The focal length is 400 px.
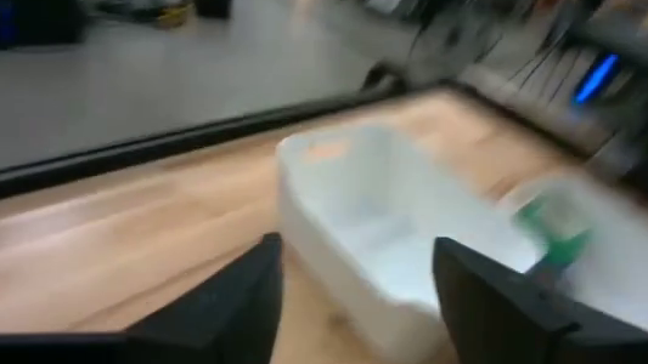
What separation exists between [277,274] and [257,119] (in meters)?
0.434

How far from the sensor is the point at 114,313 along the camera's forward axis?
285 mm

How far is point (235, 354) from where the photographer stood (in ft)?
0.219

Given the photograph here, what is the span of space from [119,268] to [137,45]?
207.8cm

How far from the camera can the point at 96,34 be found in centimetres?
203.2

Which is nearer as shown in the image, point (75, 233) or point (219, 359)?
point (219, 359)

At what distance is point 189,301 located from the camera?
0.069 meters

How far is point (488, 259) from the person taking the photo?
0.296 ft

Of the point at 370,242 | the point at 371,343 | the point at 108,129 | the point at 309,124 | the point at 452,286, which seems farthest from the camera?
the point at 108,129

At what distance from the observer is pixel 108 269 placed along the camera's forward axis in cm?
31.1

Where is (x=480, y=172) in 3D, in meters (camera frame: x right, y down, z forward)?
(0.231, -0.013, 0.579)

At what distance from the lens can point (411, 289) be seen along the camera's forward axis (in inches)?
14.34

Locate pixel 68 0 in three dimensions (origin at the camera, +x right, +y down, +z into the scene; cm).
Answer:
(-118.7, -84.5, 181.8)

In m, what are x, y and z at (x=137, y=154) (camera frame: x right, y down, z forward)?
(-0.191, -0.028, 0.404)

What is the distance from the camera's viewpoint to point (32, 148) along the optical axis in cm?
134.3

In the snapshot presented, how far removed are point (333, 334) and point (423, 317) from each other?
0.072 m

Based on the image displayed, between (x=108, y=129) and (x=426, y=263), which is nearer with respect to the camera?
(x=426, y=263)

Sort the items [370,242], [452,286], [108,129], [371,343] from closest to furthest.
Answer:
[452,286], [371,343], [370,242], [108,129]

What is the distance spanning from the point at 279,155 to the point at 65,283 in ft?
0.630

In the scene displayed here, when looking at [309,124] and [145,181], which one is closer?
[145,181]

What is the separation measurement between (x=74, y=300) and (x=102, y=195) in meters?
0.108

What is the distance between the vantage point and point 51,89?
62.98 inches

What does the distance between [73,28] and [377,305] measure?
2.205 m
